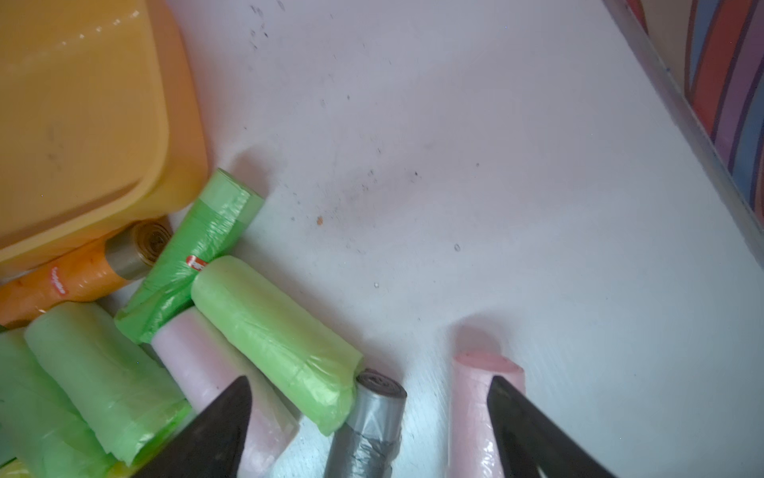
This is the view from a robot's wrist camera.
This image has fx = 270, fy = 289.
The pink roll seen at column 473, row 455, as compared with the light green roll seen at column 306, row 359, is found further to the right in the image.
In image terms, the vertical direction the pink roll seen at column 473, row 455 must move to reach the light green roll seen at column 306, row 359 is up.
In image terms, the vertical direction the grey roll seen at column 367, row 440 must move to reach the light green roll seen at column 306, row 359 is up.
